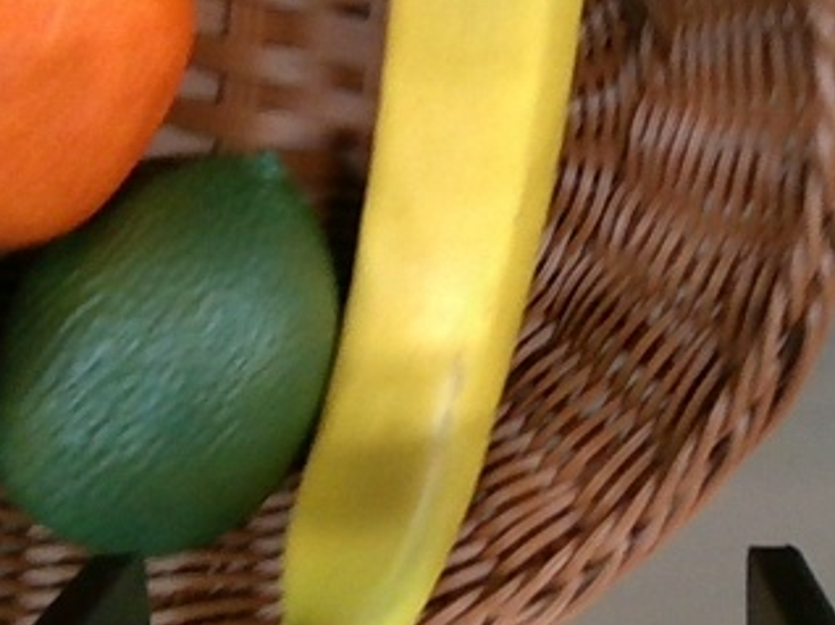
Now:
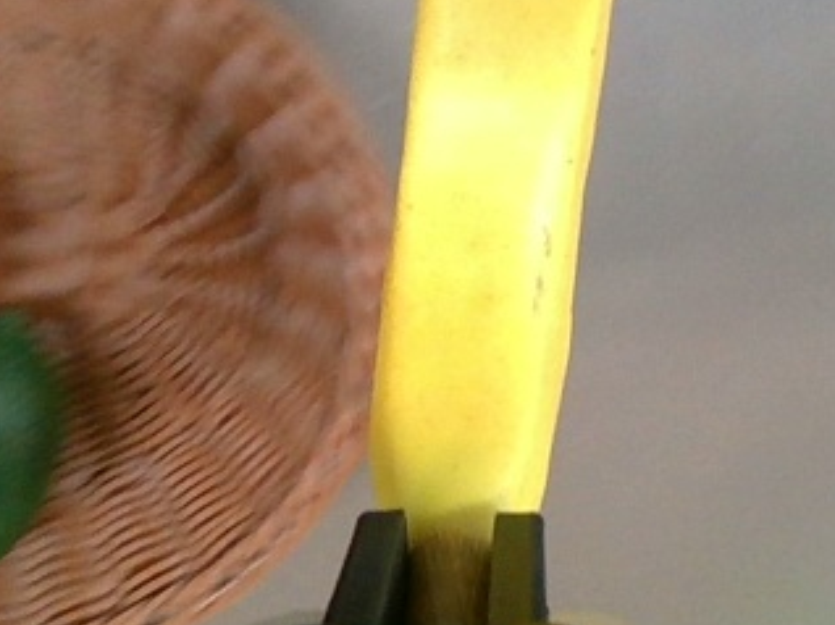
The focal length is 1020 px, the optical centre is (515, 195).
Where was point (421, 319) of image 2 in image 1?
moved
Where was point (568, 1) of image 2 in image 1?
moved
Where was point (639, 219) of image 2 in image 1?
out of view
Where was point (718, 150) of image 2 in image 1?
out of view
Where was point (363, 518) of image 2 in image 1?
on the gripper
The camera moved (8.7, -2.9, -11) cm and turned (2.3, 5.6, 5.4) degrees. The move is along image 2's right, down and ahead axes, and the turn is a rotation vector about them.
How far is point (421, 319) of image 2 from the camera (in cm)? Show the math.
Same point in image 1: it moved, so can't triangulate
Depth ≈ 14.7 cm
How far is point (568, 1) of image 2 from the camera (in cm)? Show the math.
Same point in image 1: it moved, so can't triangulate
Depth ≈ 14.3 cm
